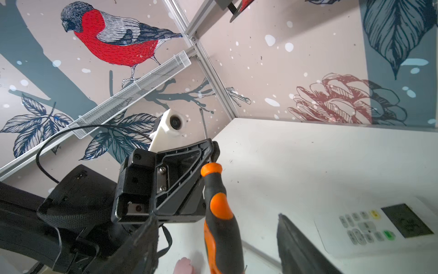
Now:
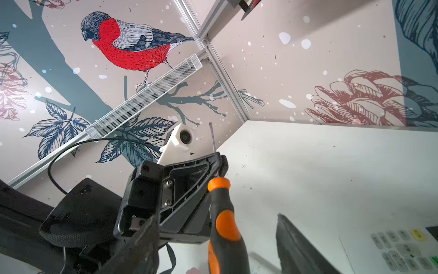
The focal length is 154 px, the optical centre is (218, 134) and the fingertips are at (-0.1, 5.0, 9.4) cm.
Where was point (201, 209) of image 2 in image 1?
[195, 193]
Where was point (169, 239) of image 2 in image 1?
[165, 220]
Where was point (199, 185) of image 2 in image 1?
[192, 170]
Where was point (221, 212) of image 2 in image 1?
[215, 195]
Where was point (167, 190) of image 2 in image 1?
[160, 176]
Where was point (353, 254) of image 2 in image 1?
[324, 233]
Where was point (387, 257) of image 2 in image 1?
[350, 234]
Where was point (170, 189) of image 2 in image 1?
[163, 175]
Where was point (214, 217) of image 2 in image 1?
[208, 200]
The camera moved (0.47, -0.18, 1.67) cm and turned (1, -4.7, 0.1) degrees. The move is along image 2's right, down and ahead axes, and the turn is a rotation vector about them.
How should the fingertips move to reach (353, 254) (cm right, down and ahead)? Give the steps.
In image 1: (324, 233)
Lens distortion: small
With the camera's turn undone = (324, 233) rotated by (-1, 4.7, -0.1) degrees = (345, 243)
Parallax in y = 243 - 254 = -11 px
Pixels from centre = 243 - 134 = 109 px
Depth = (focal length * move down - pixels from centre * move ahead) / parallax = (154 * (-0.18) - 109 * 1.67) / (-11) = (-27.72 - 182.03) / (-11) = -209.75 / (-11) = 19.1 cm
Right of the camera ≈ 16.8 cm
Down from the camera ≈ 14.0 cm
Offset = (right, down, depth) - fingertips = (16.8, 14.0, 19.1) - (-0.1, 5.0, 9.4) = (16.9, 9.0, 9.7) cm
Between the fingers? no
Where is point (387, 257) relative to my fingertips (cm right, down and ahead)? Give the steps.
In image 1: (350, 234)
Lens distortion: small
With the camera's turn undone = (350, 234) rotated by (-1, 4.7, -0.1) degrees = (376, 246)
Parallax in x = 376 - 387 = -11 px
Pixels from centre = 376 - 218 = 158 px
Depth = (focal length * move right - pixels from centre * move ahead) / parallax = (154 * 0.47 - 158 * 1.67) / (-11) = (72.38 - 263.86) / (-11) = -191.48 / (-11) = 17.4 cm
Right of the camera ≈ 19.2 cm
Down from the camera ≈ 13.0 cm
Offset = (right, down, depth) - fingertips = (19.2, 13.0, 17.4) - (-0.1, 5.0, 9.4) = (19.3, 8.0, 8.0) cm
Between the fingers? no
